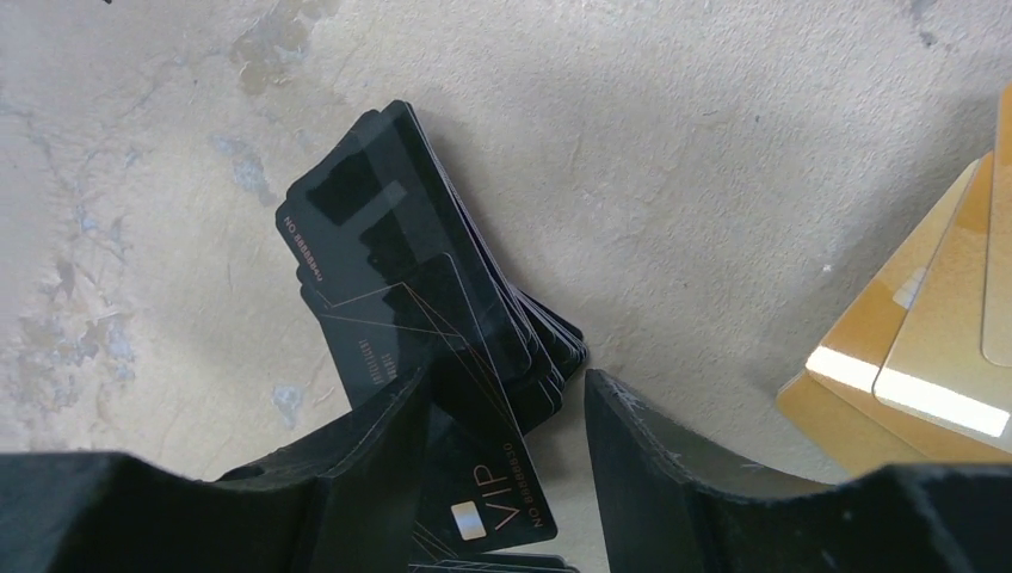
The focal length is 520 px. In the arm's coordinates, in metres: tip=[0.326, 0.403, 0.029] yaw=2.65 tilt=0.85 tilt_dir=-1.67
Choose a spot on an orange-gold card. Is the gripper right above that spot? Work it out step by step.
Orange-gold card: pixel (852, 438)
Where the gripper would land: (509, 385)
Gap right in the image ~ 0.084 m
Gap up in the image ~ -0.004 m
Image right, in the arm's axes = (cos(yaw), sin(yaw)) = (cos(2.65), sin(2.65)) = (-0.882, 0.472)
Image up, in the arm's axes = (-sin(yaw), cos(yaw)) = (-0.472, -0.882)
Move = gap right * image right + gap up * image up = 0.084 * (-0.882, 0.472) + (-0.004) * (-0.472, -0.882) = (-0.072, 0.043) m
Goal = tip + move = (0.326, 0.403) + (-0.072, 0.043) = (0.254, 0.446) m
Distance to move = sqrt((-0.072)**2 + 0.043**2) = 0.084 m
Lined up (within 0.02 m)? 0.084 >= 0.02, so no
